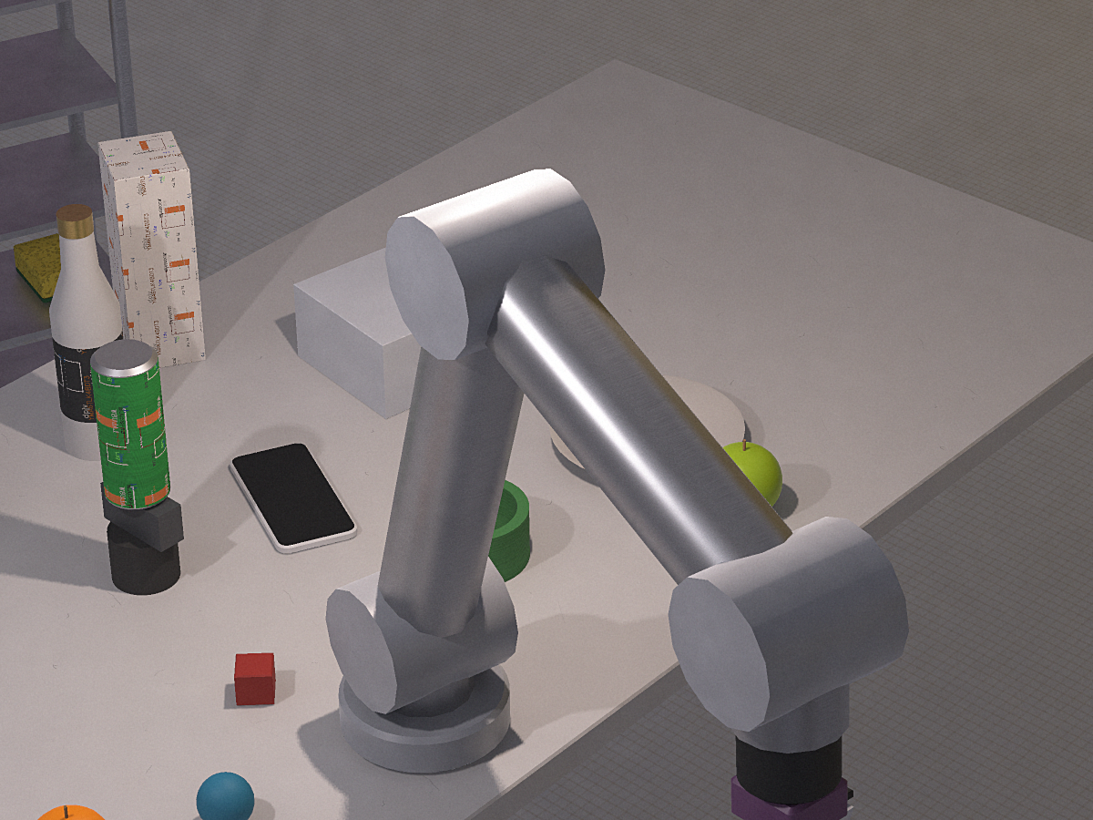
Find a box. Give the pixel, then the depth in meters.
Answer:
(153,244), 2.687 meters

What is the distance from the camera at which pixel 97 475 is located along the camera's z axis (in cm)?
261.5

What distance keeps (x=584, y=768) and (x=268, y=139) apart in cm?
154.1

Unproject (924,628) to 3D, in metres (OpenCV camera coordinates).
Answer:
(0.443, 0.256, 3.545)

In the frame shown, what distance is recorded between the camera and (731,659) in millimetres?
1812

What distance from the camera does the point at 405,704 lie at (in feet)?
7.411

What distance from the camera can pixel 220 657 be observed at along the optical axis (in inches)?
94.47

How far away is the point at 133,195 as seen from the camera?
2.655 metres

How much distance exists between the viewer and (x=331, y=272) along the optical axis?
2744 mm

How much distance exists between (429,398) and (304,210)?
2363 mm

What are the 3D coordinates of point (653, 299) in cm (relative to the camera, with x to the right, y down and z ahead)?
(10.1, -10.4, 285.0)

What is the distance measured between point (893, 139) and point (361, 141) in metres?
0.801

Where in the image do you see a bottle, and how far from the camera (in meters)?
(80, 327), 2.558 meters

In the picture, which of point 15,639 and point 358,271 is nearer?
point 15,639

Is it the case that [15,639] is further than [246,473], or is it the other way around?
[246,473]

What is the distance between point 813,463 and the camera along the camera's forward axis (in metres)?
2.619

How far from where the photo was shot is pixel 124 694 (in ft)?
7.747

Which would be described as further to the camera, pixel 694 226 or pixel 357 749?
pixel 694 226

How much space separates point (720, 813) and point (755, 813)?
138.9 cm
